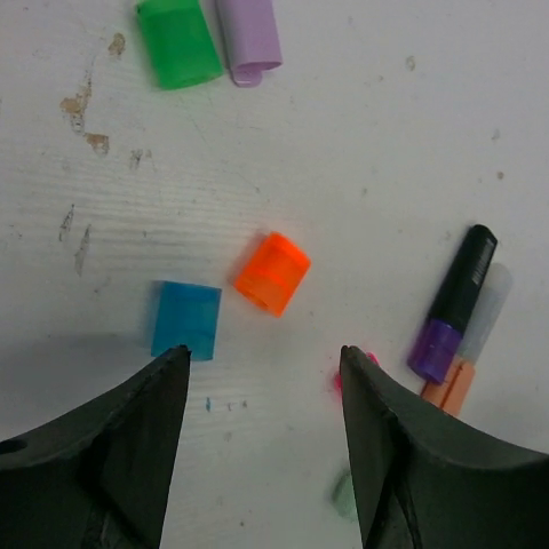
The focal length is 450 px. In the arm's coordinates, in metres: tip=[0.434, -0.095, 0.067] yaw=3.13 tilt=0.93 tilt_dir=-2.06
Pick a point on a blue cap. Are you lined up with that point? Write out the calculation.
Blue cap: pixel (190, 305)
Spot straight below the gripper: (218, 331)
Error right in the image: about -0.012 m
Error up in the image: about 0.012 m
Image right, in the arm's axes = (cos(yaw), sin(yaw)) = (cos(3.13), sin(3.13)) = (-1.000, 0.012)
Image up, in the arm's axes = (-sin(yaw), cos(yaw)) = (-0.012, -1.000)
Move = error right * image right + error up * image up = -0.012 * (-1.000, 0.012) + 0.012 * (-0.012, -1.000) = (0.012, -0.012) m
New position = tip + move = (0.434, -0.095) + (0.012, -0.012) = (0.446, -0.107) m
Distance to move = sqrt(0.012^2 + (-0.012)^2) = 0.017 m
Lined up (within 0.02 m)? 0.017 < 0.02, so yes
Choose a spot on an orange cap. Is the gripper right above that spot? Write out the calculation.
Orange cap: pixel (269, 280)
Spot straight below the gripper: (218, 331)
Error right in the image: about 0.024 m
Error up in the image: about 0.020 m
Image right, in the arm's axes = (cos(yaw), sin(yaw)) = (cos(3.13), sin(3.13)) = (-1.000, 0.012)
Image up, in the arm's axes = (-sin(yaw), cos(yaw)) = (-0.012, -1.000)
Move = error right * image right + error up * image up = 0.024 * (-1.000, 0.012) + 0.020 * (-0.012, -1.000) = (-0.024, -0.020) m
New position = tip + move = (0.434, -0.095) + (-0.024, -0.020) = (0.410, -0.115) m
Distance to move = sqrt((-0.024)^2 + (-0.020)^2) = 0.031 m
Lined up (within 0.02 m)? 0.031 >= 0.02, so no
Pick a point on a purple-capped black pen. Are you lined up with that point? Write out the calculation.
Purple-capped black pen: pixel (439, 340)
Spot straight below the gripper: (218, 331)
Error right in the image: about 0.140 m
Error up in the image: about -0.018 m
Image right, in the arm's axes = (cos(yaw), sin(yaw)) = (cos(3.13), sin(3.13)) = (-1.000, 0.012)
Image up, in the arm's axes = (-sin(yaw), cos(yaw)) = (-0.012, -1.000)
Move = error right * image right + error up * image up = 0.140 * (-1.000, 0.012) + (-0.018) * (-0.012, -1.000) = (-0.140, 0.020) m
New position = tip + move = (0.434, -0.095) + (-0.140, 0.020) = (0.294, -0.075) m
Distance to move = sqrt((-0.140)^2 + 0.020^2) = 0.141 m
Lined up (within 0.02 m)? 0.141 >= 0.02, so no
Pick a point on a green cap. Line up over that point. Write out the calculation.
Green cap: pixel (177, 39)
Spot straight below the gripper: (218, 331)
Error right in the image: about -0.016 m
Error up in the image: about 0.114 m
Image right, in the arm's axes = (cos(yaw), sin(yaw)) = (cos(3.13), sin(3.13)) = (-1.000, 0.012)
Image up, in the arm's axes = (-sin(yaw), cos(yaw)) = (-0.012, -1.000)
Move = error right * image right + error up * image up = -0.016 * (-1.000, 0.012) + 0.114 * (-0.012, -1.000) = (0.015, -0.114) m
New position = tip + move = (0.434, -0.095) + (0.015, -0.114) = (0.449, -0.209) m
Distance to move = sqrt(0.015^2 + (-0.114)^2) = 0.115 m
Already lined up (within 0.02 m)? 0.115 >= 0.02, so no
